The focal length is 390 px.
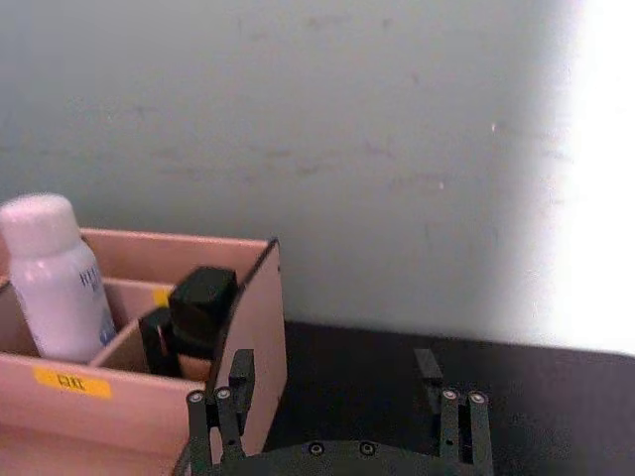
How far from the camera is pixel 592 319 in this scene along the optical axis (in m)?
0.381

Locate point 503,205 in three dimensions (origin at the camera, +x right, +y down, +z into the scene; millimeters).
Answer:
(169, -29, 348)

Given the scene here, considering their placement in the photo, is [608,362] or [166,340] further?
[608,362]

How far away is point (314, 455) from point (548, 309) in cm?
36.5

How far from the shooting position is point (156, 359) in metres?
0.237

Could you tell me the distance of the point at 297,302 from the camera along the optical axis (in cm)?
43.3

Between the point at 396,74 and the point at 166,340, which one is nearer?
the point at 166,340

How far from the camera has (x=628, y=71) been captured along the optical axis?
11.40 inches

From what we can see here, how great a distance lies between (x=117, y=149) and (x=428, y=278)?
1.107 feet

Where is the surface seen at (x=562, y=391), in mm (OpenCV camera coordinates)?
(213, 132, 333)

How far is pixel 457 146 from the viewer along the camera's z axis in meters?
0.333

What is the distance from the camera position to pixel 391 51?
31.0 centimetres

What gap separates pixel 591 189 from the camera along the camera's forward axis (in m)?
0.329

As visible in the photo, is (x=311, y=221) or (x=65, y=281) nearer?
(x=65, y=281)

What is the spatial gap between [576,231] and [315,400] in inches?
10.84

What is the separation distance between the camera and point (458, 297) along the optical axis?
0.395 meters

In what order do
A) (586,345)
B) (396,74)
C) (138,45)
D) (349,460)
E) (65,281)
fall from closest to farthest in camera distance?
1. (349,460)
2. (65,281)
3. (396,74)
4. (138,45)
5. (586,345)

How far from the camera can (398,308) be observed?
41.3 cm

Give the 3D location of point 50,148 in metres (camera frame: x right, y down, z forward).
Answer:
(-0.276, -0.094, 0.403)

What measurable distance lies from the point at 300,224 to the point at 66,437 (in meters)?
0.247

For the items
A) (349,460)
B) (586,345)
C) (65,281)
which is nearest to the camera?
(349,460)

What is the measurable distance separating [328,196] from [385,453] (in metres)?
0.288

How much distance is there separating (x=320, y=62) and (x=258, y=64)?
5.4 centimetres
